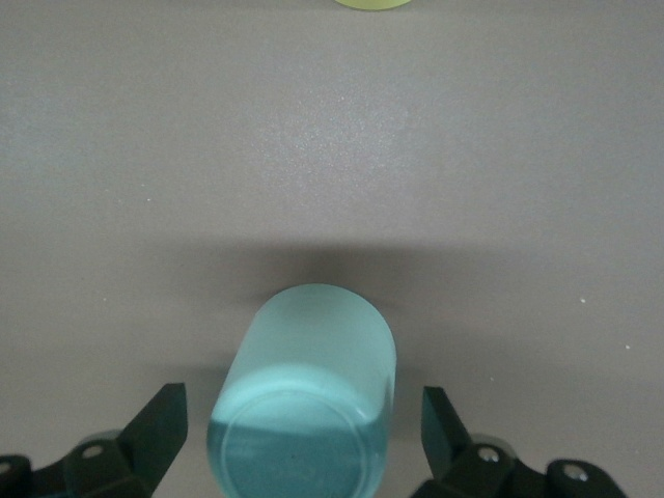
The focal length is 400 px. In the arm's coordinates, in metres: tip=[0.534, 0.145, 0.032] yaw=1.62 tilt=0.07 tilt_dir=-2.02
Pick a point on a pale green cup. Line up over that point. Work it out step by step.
Pale green cup: at (306, 398)
Where the gripper would land: (308, 396)
Gap right in the picture ~ 0.005 m
Gap up in the picture ~ 0.021 m
Picture right, in the arm's axes = (cos(yaw), sin(yaw)) = (cos(1.62), sin(1.62)) = (-0.049, 0.999)
Picture up, in the arm's axes = (-sin(yaw), cos(yaw)) = (-0.999, -0.049)
Move = gap right * picture right + gap up * picture up = 0.005 * (-0.049, 0.999) + 0.021 * (-0.999, -0.049) = (-0.021, 0.004) m
Goal = tip + move = (0.534, 0.145) + (-0.021, 0.004) = (0.513, 0.149) m
Distance to move = sqrt((-0.021)**2 + 0.004**2) = 0.021 m
Lined up already (within 0.02 m)? 0.021 >= 0.02, so no
